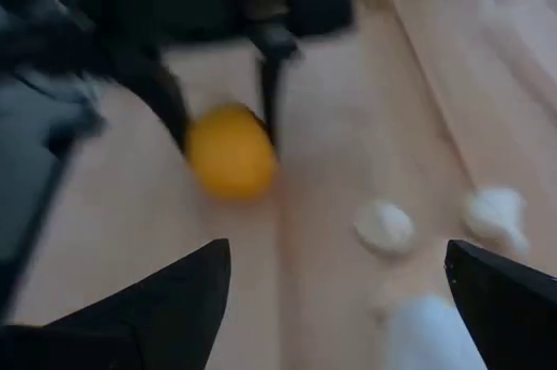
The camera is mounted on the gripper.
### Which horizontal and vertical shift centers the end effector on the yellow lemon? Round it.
Left: 6 cm, then up: 0 cm

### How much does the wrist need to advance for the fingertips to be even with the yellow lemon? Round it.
Approx. 12 cm

